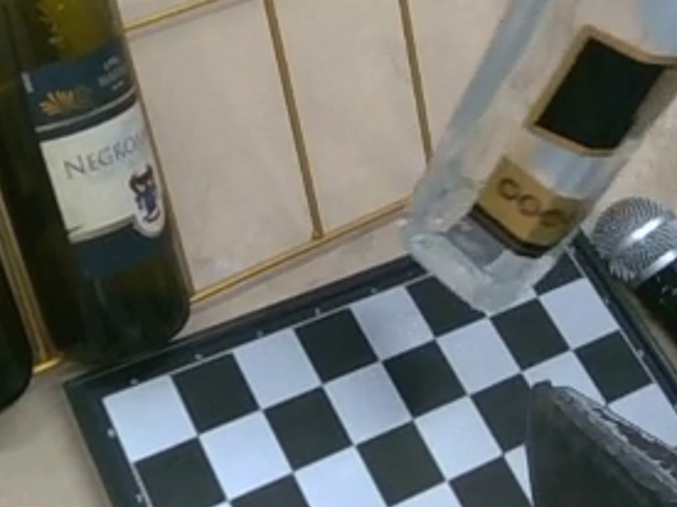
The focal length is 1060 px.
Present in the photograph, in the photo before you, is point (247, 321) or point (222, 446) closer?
point (222, 446)

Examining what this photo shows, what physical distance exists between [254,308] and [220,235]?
0.050 metres

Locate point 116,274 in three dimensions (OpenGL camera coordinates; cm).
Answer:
(-10.4, -1.0, -48.8)

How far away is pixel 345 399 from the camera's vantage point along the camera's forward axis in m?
0.550

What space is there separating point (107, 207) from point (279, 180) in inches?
6.82

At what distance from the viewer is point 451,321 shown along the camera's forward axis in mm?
589

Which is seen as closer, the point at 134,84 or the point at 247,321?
the point at 134,84

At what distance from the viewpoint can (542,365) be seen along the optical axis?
23.20 inches

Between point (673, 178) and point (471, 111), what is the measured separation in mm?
327

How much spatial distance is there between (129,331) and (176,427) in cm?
5.5

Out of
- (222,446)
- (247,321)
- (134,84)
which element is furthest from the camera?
(247,321)

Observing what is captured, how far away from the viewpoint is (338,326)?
1.871 feet

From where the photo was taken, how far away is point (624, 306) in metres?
0.621

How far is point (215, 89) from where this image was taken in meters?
0.653

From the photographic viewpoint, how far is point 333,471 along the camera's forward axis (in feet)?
1.737

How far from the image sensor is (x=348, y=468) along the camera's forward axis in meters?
0.532

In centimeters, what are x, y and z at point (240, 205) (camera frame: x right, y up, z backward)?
(-5.9, 2.8, -61.7)

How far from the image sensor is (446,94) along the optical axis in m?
0.697

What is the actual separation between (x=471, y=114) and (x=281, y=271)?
20.6 cm

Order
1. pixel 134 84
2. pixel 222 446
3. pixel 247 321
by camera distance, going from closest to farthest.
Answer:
pixel 134 84 → pixel 222 446 → pixel 247 321

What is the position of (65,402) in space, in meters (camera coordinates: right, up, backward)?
(-0.139, -0.075, -0.531)

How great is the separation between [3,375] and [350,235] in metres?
0.226
